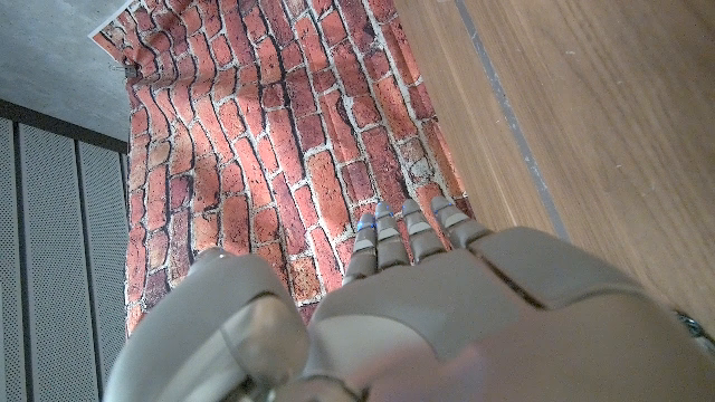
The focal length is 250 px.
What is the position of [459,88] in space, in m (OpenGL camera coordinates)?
(0.173, 0.176, -0.400)

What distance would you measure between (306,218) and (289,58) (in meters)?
0.461

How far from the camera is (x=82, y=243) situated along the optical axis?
1.146m

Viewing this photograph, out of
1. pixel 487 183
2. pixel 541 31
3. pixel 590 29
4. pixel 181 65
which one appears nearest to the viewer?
pixel 590 29

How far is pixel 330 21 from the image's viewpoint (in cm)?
71.0

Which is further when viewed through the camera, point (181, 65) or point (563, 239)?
point (181, 65)

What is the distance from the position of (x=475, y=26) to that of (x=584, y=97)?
0.170 m

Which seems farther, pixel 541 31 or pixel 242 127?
pixel 242 127

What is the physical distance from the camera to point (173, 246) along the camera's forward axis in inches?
24.01

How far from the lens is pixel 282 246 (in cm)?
60.2

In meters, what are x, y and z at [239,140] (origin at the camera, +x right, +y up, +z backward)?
(-0.303, 0.167, -0.669)

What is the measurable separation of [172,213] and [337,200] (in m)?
0.447

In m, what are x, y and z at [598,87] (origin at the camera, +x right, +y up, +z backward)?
(0.171, 0.077, -0.173)

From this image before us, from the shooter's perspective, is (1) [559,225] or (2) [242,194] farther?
(2) [242,194]

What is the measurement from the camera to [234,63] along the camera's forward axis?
78.8cm

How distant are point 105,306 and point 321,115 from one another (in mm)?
1354

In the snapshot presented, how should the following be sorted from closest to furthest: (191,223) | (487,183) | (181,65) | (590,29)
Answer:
(590,29) < (487,183) < (191,223) < (181,65)

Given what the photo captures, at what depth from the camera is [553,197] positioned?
25.6cm

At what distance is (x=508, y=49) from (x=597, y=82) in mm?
104

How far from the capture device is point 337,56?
0.690m

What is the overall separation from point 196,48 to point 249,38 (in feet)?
0.675

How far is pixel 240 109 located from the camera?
0.663 meters

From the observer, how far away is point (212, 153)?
721 millimetres
